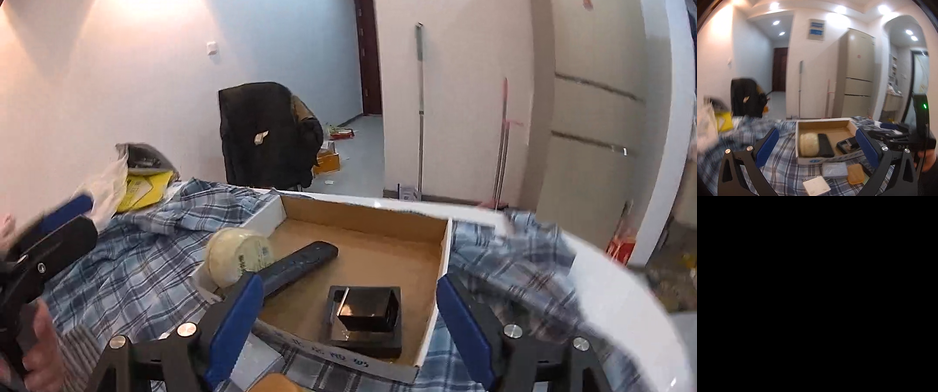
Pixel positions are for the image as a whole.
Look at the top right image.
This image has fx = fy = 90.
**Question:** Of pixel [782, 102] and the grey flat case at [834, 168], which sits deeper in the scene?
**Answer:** pixel [782, 102]

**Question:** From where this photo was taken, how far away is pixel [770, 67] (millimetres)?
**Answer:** 3604 millimetres

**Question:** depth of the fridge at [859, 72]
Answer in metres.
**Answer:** 1.252 metres

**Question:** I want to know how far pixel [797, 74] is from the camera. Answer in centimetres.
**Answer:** 161.8 centimetres

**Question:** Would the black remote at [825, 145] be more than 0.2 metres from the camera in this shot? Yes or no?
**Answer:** yes

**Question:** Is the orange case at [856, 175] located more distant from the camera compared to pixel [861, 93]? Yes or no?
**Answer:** no

